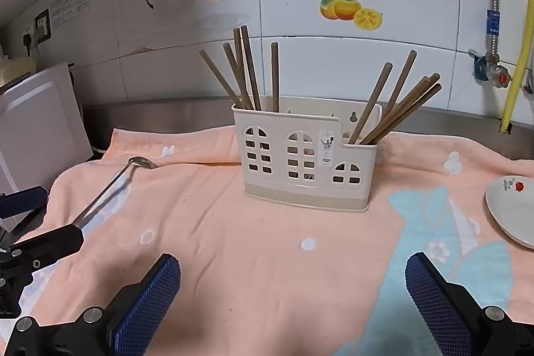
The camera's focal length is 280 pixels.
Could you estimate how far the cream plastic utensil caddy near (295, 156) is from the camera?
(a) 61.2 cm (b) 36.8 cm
(b) 36.8 cm
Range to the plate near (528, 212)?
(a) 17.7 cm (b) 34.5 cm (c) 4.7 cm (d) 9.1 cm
(b) 34.5 cm
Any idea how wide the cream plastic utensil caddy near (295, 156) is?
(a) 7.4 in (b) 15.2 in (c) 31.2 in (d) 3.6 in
(a) 7.4 in
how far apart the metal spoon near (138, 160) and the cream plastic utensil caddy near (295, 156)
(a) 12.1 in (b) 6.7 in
(a) 12.1 in
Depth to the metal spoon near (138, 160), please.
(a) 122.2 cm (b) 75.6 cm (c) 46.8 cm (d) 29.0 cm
(c) 46.8 cm
